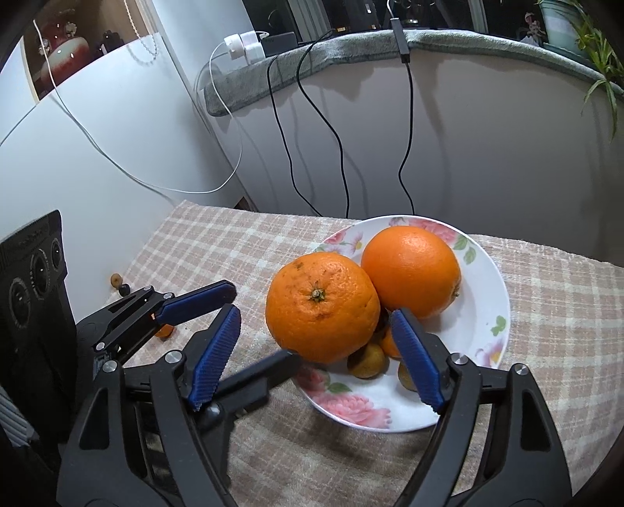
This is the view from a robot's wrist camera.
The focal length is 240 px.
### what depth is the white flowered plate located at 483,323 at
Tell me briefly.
The white flowered plate located at 483,323 appears at a camera distance of 137 millimetres.

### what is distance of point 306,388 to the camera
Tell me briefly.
Measured from the camera, point 306,388 is 140 millimetres away.

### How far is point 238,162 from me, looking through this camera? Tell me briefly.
Point 238,162 lies at roughly 553 millimetres from the camera.

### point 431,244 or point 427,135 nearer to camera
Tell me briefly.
Weighing point 431,244 against point 427,135 for camera distance, the nearer is point 431,244.

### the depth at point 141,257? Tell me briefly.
Point 141,257 has a depth from the camera of 376 millimetres.

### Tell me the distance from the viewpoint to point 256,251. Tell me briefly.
The distance between the lens and point 256,251 is 289 millimetres.

